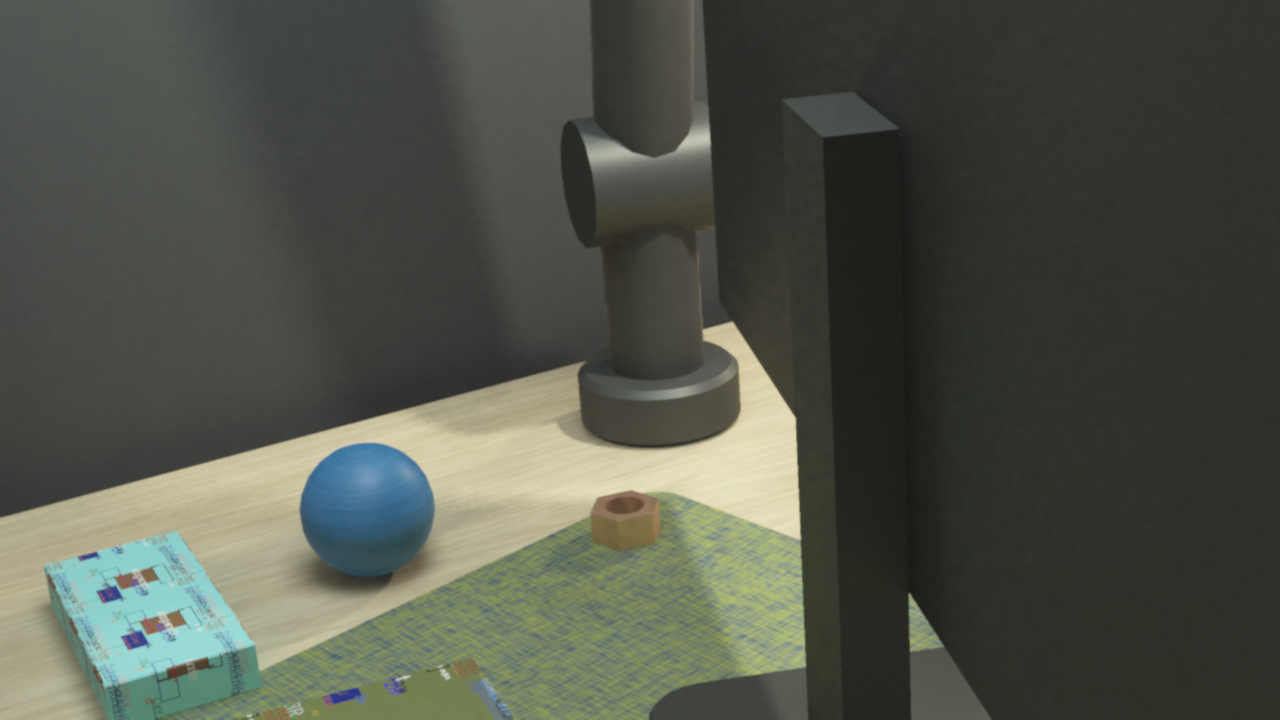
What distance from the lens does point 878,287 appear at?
24.49 inches

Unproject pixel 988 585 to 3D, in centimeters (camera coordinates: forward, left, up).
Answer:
(57.6, -10.5, -6.8)

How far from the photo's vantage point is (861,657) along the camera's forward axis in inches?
26.35

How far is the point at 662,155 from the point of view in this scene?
3.397ft

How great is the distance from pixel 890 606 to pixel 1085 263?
0.749 ft

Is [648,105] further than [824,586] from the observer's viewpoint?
Yes

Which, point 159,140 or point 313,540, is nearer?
point 313,540

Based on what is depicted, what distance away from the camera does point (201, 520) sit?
103.3 centimetres

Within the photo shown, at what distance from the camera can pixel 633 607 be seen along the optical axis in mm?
907

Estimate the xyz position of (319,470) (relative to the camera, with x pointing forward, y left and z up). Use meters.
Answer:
(0.936, 0.157, -0.054)

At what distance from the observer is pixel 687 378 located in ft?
3.553

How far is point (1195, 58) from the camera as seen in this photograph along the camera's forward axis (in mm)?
390

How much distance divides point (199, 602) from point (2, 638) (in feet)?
0.355

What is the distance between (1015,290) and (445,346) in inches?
28.31

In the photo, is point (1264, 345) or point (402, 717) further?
point (402, 717)

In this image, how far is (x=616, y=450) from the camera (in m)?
1.082

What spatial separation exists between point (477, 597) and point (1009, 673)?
1.340 ft
